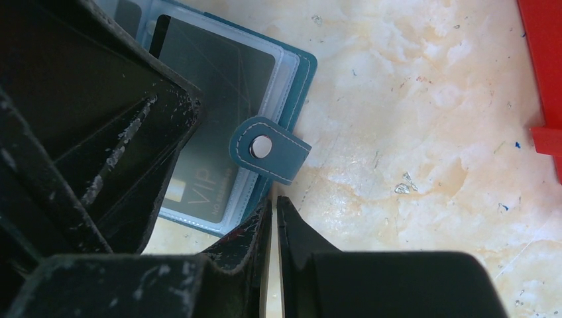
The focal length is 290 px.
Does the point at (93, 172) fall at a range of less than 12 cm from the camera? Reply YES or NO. YES
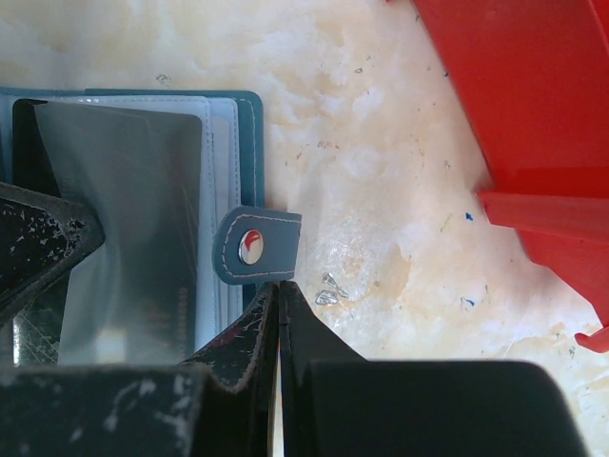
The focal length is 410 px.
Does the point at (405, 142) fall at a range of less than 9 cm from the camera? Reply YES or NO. NO
